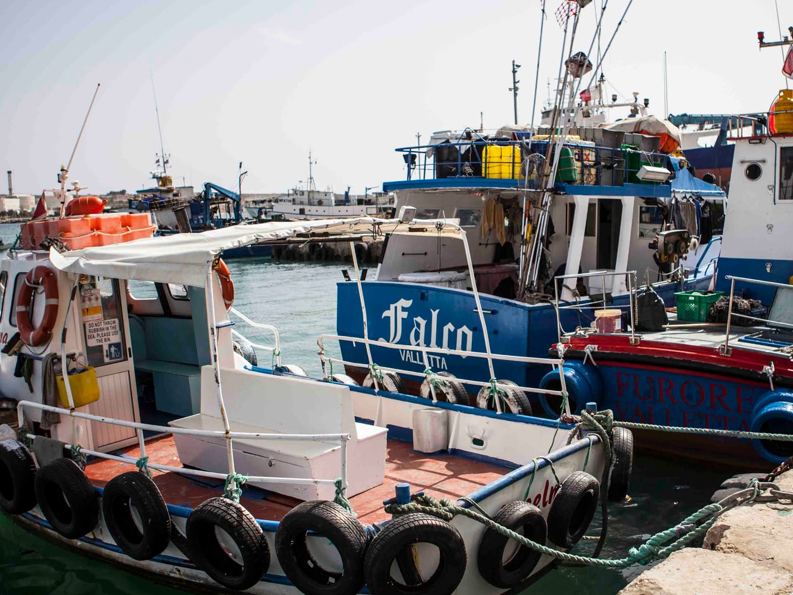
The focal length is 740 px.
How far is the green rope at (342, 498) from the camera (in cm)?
519.9
